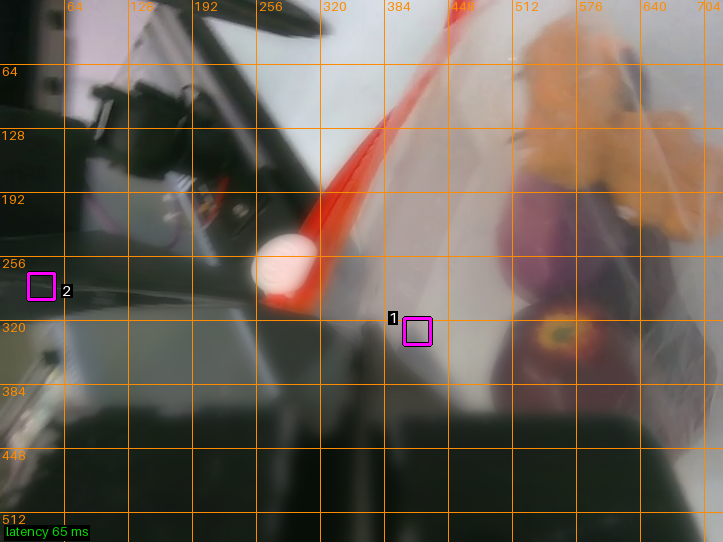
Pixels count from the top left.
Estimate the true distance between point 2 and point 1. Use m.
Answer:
0.299
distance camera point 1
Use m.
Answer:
0.384
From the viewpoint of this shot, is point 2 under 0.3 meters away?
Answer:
yep
